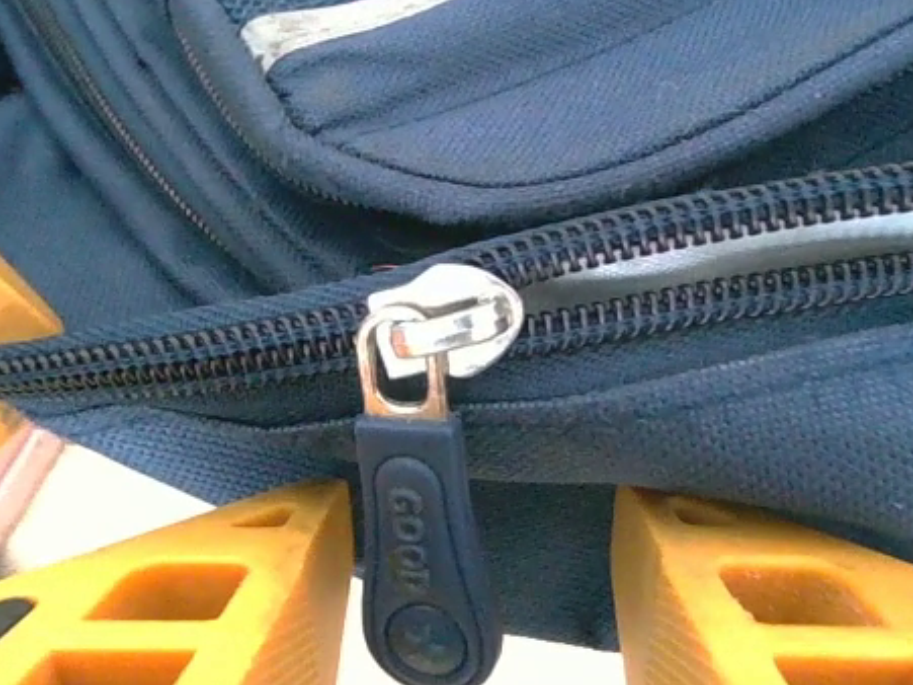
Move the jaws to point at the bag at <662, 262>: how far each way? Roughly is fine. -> right by 2 cm; up by 3 cm
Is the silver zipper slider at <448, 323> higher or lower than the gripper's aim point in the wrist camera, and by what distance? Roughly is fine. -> up by 3 cm
